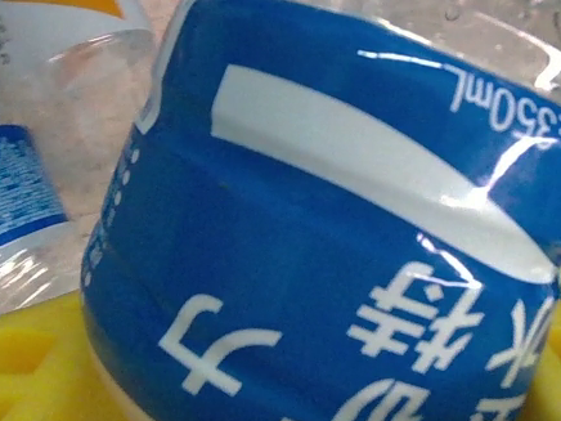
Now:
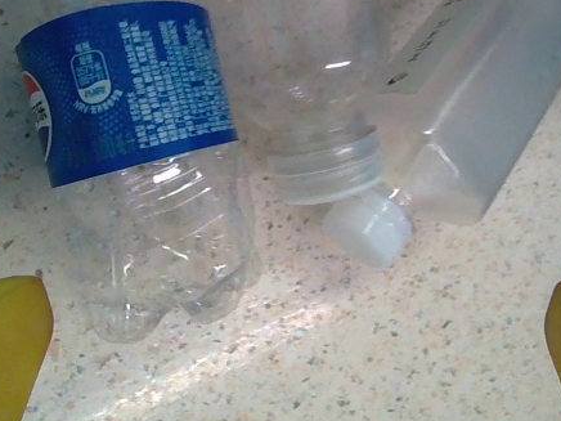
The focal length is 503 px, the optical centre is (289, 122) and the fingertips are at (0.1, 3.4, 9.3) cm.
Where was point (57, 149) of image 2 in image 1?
out of view
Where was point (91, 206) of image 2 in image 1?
out of view
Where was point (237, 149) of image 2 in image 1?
[64, 229]
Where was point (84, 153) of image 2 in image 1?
out of view
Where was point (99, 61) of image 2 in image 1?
out of view
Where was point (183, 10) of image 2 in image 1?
out of view
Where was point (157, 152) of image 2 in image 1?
out of view
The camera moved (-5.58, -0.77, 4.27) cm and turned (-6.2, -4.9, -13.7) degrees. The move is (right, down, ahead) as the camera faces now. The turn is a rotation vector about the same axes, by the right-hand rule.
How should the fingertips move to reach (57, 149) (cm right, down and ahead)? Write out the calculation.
Same point in image 1: out of view, so can't triangulate
Estimated depth ≈ 13.1 cm
Right of the camera = (x − centre x) × depth / focal length = (57 − 289) × 13.1 / 503 = -6.0 cm
Down from the camera = (y − centre y) × depth / focal length = (149 − 122) × 13.1 / 503 = 0.7 cm
Offset = (right, down, depth) − fingertips = (-6.0, 0.7, 13.1) − (0.1, 3.4, 9.3) = (-6.1, -2.7, 3.8) cm
Between the fingers? no
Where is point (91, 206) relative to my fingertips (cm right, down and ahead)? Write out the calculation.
Same point in image 1: out of view, so can't triangulate
Estimated depth ≈ 13.1 cm
Right of the camera = (x − centre x) × depth / focal length = (91 − 289) × 13.1 / 503 = -5.2 cm
Down from the camera = (y − centre y) × depth / focal length = (206 − 122) × 13.1 / 503 = 2.2 cm
Offset = (right, down, depth) − fingertips = (-5.2, 2.2, 13.1) − (0.1, 3.4, 9.3) = (-5.3, -1.2, 3.8) cm
Between the fingers? no
